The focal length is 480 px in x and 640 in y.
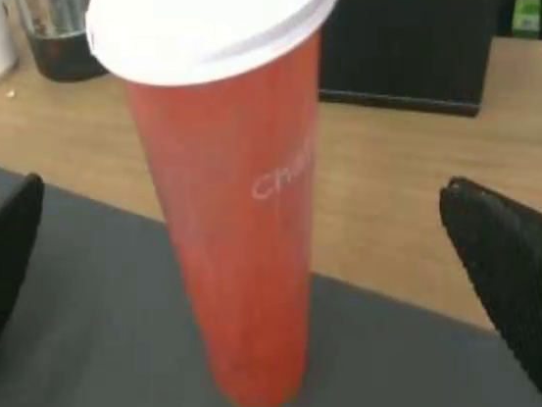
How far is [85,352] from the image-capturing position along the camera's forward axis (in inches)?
11.48

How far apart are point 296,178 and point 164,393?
145mm

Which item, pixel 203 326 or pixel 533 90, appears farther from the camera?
pixel 533 90

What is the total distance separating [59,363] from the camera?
289 mm

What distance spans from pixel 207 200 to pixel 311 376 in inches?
5.30

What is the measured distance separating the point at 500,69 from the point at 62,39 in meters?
0.418

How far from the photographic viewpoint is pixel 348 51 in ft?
1.310

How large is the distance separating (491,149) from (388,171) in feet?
0.244

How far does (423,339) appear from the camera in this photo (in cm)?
28.2

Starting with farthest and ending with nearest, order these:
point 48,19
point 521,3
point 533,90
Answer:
point 521,3, point 48,19, point 533,90

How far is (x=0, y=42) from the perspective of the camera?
19.93 inches

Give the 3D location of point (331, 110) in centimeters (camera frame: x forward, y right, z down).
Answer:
(42.0, 5.0, -6.1)

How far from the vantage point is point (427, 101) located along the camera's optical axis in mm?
404

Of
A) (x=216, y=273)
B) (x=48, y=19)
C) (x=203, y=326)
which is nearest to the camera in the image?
(x=216, y=273)

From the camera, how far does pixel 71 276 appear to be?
33.1cm

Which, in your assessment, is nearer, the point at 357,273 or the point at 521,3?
the point at 357,273

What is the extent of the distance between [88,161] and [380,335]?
0.900ft

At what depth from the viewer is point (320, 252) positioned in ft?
1.082

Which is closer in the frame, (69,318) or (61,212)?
(69,318)

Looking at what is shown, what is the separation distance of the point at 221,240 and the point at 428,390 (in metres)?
0.144

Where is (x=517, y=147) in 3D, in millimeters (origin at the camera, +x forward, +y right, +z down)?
(371, 175, -31)

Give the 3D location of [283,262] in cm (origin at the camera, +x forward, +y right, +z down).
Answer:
(20.0, 0.4, 1.8)

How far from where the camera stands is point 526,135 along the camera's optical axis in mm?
377
